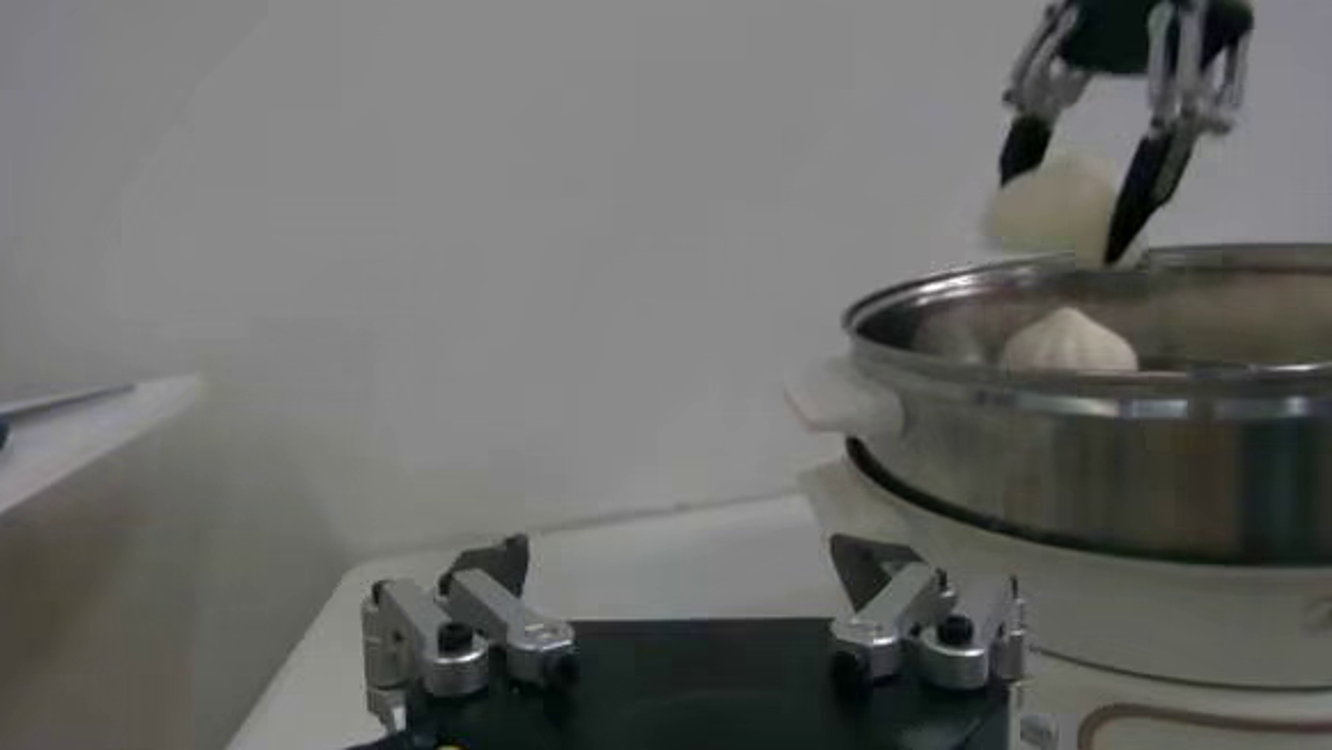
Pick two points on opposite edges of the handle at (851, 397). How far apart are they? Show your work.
Physical span ≈ 5.6 cm
Opposite edges: (787, 397), (897, 397)
Apparent span = 897 - 787 = 110 px
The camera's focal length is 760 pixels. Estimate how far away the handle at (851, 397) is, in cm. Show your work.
Depth = focal length · physical span / apparent span = 760 · 5.6 / 110 = 38.7 cm
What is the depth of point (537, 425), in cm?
69.8
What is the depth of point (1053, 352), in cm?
43.2
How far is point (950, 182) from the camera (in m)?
0.664
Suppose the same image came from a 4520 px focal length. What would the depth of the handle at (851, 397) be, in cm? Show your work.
Depth = focal length · physical span / apparent span = 4520 · 5.6 / 110 = 230.1 cm
